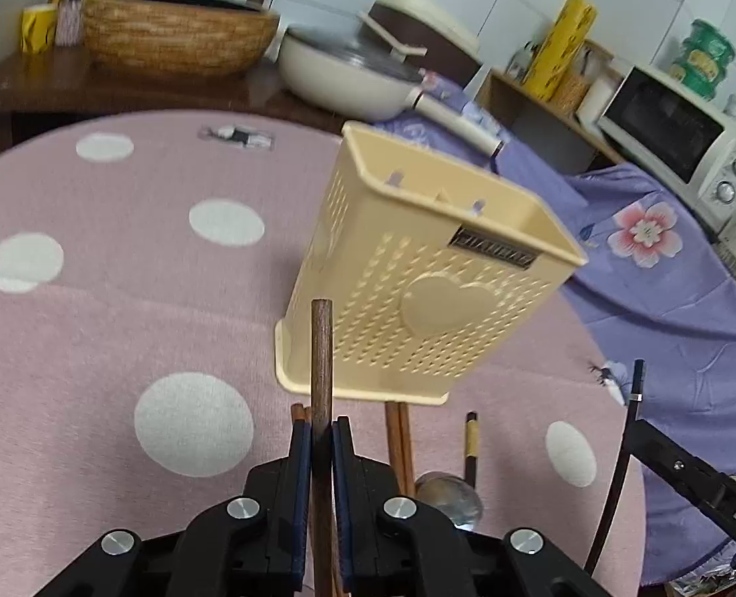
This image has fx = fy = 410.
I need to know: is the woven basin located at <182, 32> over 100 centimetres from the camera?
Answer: No
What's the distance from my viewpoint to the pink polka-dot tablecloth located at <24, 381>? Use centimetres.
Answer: 17.4 centimetres
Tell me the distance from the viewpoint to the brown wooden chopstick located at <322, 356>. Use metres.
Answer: 0.117 metres
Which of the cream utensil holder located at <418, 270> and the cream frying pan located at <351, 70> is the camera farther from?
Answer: The cream frying pan
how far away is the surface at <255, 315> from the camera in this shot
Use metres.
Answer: 0.290 metres
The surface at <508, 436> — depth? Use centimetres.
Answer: 30.8 centimetres
